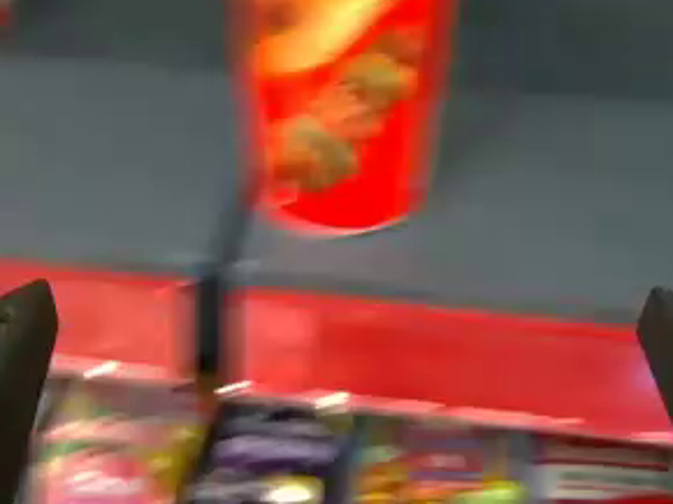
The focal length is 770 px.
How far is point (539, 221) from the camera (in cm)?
28.6
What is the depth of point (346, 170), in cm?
26.2
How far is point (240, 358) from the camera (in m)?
0.27
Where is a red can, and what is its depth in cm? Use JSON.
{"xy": [344, 54], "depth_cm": 23.3}
